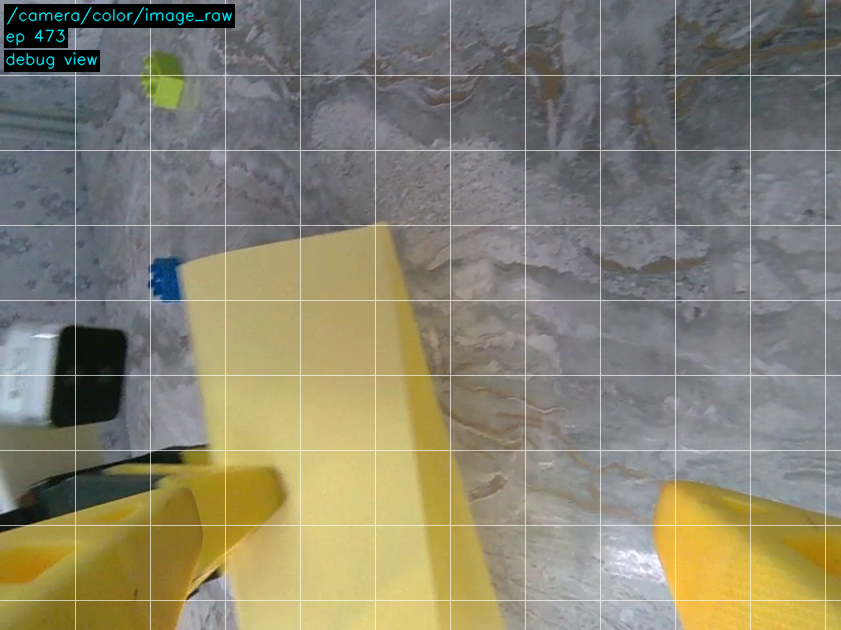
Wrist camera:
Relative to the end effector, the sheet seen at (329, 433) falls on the left.
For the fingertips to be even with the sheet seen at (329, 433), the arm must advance three inches.
